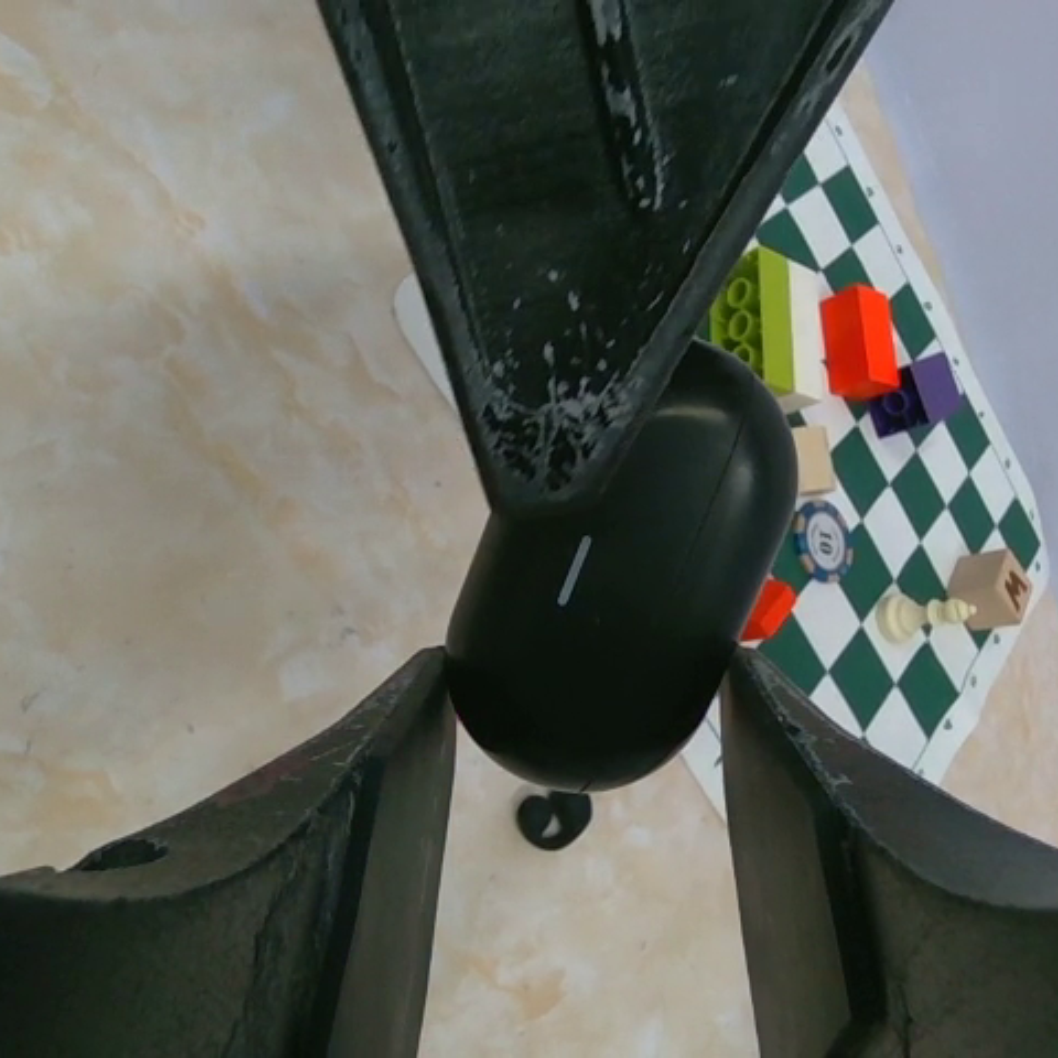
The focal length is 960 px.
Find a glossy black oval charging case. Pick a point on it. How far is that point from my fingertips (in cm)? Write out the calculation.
Where the fingertips would meet: at (590, 667), depth ≈ 14.9 cm
Glossy black oval charging case: at (611, 589), depth ≈ 12.6 cm
Ahead = object depth - fingertip depth = 12.6 - 14.9 = -2.3 cm
Right of the fingertips ≈ 0.3 cm
Down from the fingertips ≈ -1.3 cm
Straight-line distance = √(ahead² + right² + down²) = √((-2.3)² + 0.3² + (-1.3)²) = 2.7 cm
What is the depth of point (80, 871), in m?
0.068
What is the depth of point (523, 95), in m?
0.090
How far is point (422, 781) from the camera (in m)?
0.112
